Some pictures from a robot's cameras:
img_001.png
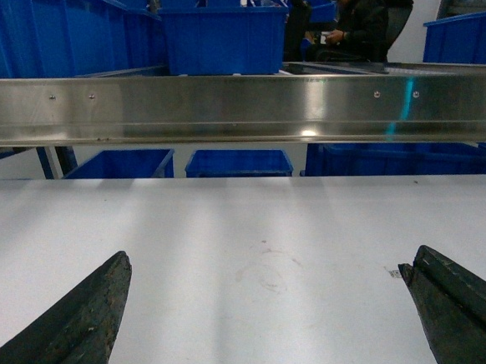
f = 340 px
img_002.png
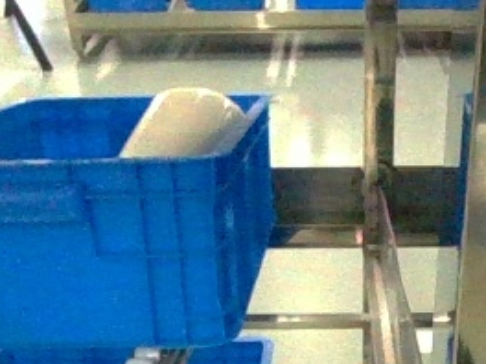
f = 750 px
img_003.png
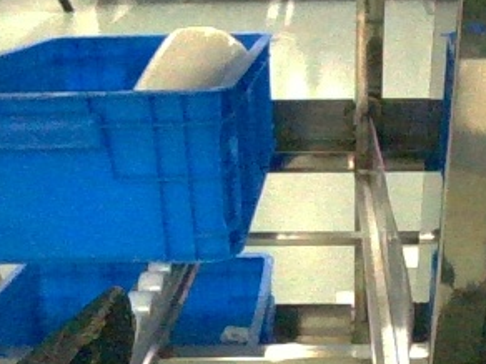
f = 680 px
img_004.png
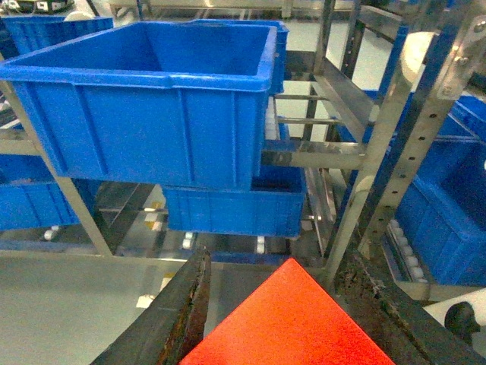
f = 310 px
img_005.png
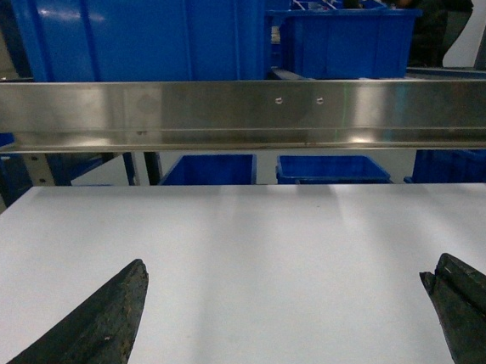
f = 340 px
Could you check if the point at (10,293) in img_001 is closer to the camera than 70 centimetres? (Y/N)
Y
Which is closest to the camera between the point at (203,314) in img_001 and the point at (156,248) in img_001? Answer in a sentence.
It looks like the point at (203,314) in img_001 is nearer.
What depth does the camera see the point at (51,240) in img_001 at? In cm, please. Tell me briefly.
44.1 centimetres.
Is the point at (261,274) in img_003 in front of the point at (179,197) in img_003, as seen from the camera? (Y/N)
N
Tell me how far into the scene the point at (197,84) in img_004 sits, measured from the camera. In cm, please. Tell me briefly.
Maybe 34.7 centimetres.
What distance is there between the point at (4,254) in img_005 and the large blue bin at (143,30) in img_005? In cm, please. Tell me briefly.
My estimate is 34.3 centimetres.
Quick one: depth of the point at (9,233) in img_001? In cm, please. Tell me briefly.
The depth is 45.9 centimetres.
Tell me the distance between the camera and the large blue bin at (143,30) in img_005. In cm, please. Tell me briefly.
Its depth is about 46.4 centimetres.
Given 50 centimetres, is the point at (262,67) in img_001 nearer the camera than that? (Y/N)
N
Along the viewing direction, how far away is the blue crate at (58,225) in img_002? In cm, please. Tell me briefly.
60.5 centimetres, roughly.
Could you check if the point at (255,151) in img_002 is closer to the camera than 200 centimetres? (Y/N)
Y
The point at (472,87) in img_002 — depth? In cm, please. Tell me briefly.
Close to 16.6 centimetres.
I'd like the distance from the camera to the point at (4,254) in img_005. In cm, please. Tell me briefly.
45.3 centimetres.
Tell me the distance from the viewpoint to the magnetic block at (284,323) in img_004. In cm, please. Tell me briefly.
Roughly 7.0 centimetres from the viewpoint.
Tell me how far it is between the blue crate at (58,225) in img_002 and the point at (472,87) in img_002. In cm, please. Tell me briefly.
Estimated: 48.2 centimetres.
